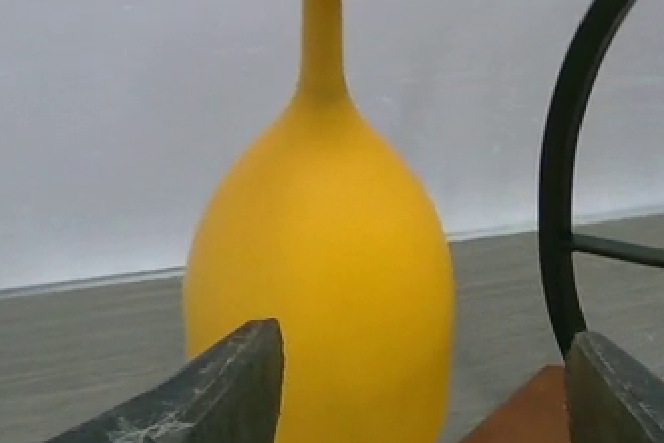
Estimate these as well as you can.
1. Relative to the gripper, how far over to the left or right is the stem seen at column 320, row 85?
Left by 2.4 cm.
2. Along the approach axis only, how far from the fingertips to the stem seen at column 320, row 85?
Approx. 6.0 cm.
